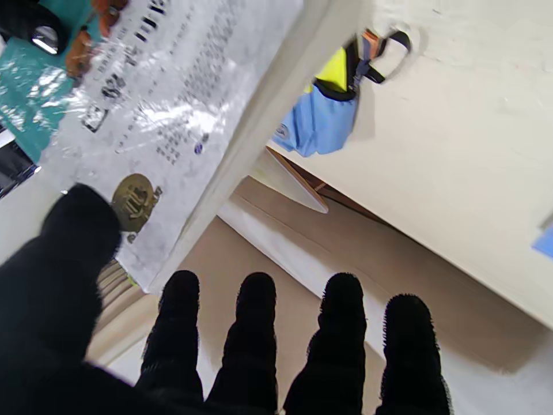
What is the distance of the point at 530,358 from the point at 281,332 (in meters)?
0.341

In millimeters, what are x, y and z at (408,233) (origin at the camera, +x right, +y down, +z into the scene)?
(219, 43, 545)

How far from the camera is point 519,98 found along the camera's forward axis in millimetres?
255

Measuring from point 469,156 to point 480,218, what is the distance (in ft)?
0.310

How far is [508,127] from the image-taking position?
0.278 meters

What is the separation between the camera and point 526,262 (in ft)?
1.236

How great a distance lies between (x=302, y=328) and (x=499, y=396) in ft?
0.876

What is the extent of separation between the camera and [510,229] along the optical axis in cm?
35.9

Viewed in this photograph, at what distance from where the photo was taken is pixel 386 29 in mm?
299

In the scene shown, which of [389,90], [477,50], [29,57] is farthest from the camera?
[389,90]

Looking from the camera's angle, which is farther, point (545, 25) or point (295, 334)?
point (295, 334)

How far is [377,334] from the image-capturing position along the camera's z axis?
482mm

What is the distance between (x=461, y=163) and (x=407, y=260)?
0.802 ft

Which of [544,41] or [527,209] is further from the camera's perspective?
[527,209]

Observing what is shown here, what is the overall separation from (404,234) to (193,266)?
1.385 feet

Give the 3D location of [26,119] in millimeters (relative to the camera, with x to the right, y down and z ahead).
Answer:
(-151, -53, 179)

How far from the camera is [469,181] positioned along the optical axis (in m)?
0.357

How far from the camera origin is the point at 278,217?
0.682 m

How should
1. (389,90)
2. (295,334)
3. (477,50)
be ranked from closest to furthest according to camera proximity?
(477,50)
(389,90)
(295,334)

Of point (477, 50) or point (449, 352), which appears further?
point (449, 352)

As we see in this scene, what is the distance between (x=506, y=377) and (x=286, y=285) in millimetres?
338

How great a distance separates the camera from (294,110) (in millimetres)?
457

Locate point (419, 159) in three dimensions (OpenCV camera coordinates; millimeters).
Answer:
(172, -57, 396)
